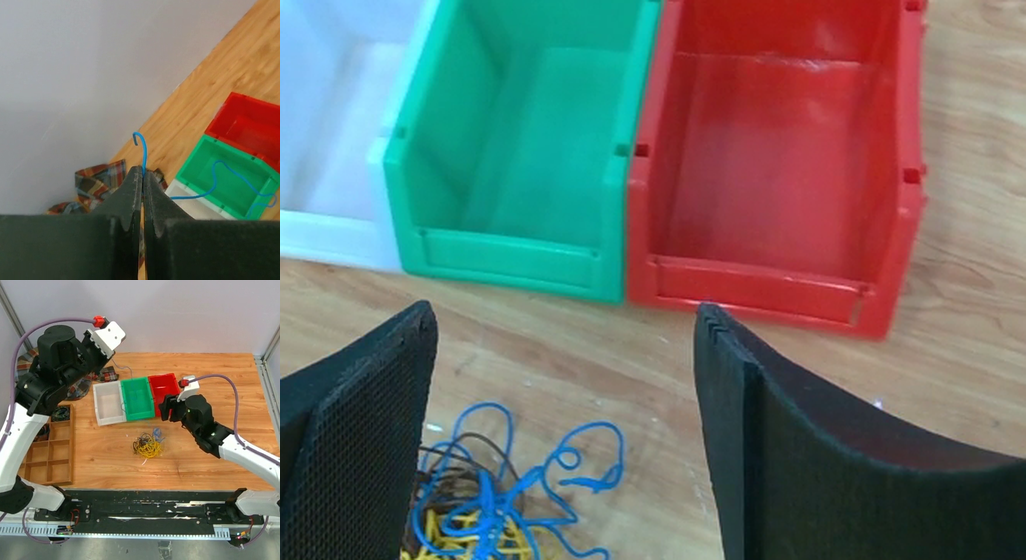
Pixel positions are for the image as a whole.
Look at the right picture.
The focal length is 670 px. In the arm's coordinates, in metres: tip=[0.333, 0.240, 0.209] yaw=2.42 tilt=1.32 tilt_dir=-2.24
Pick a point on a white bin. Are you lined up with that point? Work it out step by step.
White bin: at (317, 129)
Going straight down, the gripper lands at: (658, 445)
Offset right in the image ≈ -0.215 m
Offset up in the image ≈ 0.202 m
Image right, in the arm's axes = (cos(yaw), sin(yaw)) = (cos(2.42), sin(2.42)) = (-0.751, 0.661)
Image up, in the arm's axes = (-sin(yaw), cos(yaw)) = (-0.661, -0.751)
Move = offset right × image right + offset up × image up = -0.215 × (-0.751, 0.661) + 0.202 × (-0.661, -0.751) = (0.028, -0.294) m
Target = tip + move = (0.333, 0.240) + (0.028, -0.294) = (0.361, -0.054) m
Distance to move = √(0.028² + (-0.294)²) = 0.295 m
Lined up (within 0.02 m)? 0.295 ≥ 0.02, so no
